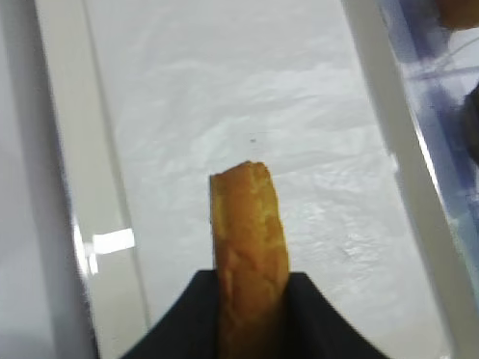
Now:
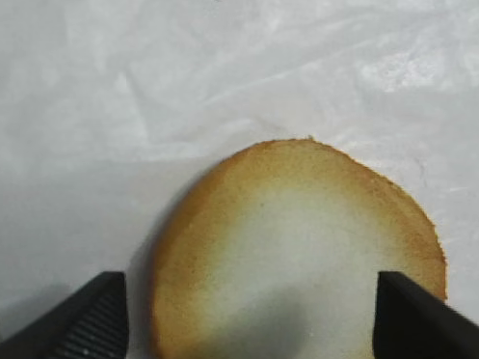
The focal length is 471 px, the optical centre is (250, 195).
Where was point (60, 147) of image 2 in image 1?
[181, 196]
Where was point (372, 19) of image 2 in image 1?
[320, 156]
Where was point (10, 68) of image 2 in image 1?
[166, 161]
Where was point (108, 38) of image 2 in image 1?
[206, 153]
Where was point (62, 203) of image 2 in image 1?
[179, 220]
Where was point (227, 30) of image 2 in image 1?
[256, 154]
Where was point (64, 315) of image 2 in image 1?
on the gripper
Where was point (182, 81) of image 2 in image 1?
hidden
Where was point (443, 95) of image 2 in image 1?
[355, 192]
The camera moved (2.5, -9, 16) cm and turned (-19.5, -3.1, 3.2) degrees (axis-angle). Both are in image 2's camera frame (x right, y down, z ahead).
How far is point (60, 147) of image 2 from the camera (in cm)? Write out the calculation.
Match in image 1: (181, 196)
Lens distortion: small
Without the rotation = (181, 196) rotated by (19.5, 3.1, -3.2) degrees = (199, 33)
Disparity in x = 199 - 60 = 139 px
Pixels from centre = 199 - 250 = -51 px
Depth = (focal length × move right - pixels from centre × move ahead) / disparity = (471 × 2.5 - (-51) × 16) / 139 = (1177.5 - (-816)) / 139 = 1993.5 / 139 = 14.3 cm
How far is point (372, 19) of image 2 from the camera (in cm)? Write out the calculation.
Match in image 1: (320, 156)
Lens distortion: small
Without the rotation = (320, 156) rotated by (19.5, 3.1, -3.2) degrees = (347, -24)
Disparity in y = -24 - 19 = -43 px
Pixels from centre = -24 - 195 = -219 px
Depth = (focal length × move down - pixels from centre × move ahead) / disparity = (471 × (-9) - (-219) × 16) / (-43) = (-4239 - (-3504)) / (-43) = -735 / (-43) = 17.1 cm
